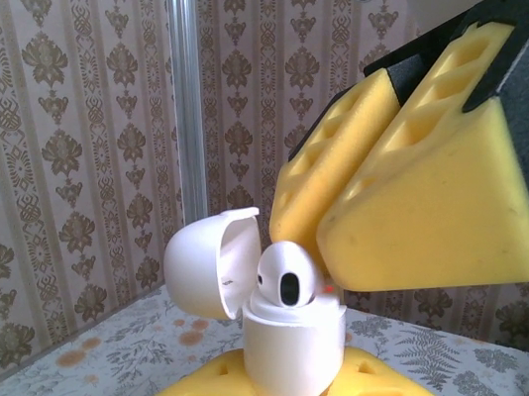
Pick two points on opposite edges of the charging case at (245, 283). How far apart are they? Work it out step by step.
Physical span: about 4.1 cm
Opposite edges: (199, 219), (322, 392)
Span in pixels = sqrt((322 - 199)^2 + (392 - 219)^2) = 212 px
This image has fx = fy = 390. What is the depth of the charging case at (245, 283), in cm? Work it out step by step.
Depth = focal length * physical span / span in pixels = 390 * 4.1 / 212 = 7.5 cm
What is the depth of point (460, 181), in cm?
6.4
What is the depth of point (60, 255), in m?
0.636
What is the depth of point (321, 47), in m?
0.676
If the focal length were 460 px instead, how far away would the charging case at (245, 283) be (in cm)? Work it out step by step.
Depth = focal length * physical span / span in pixels = 460 * 4.1 / 212 = 8.9 cm
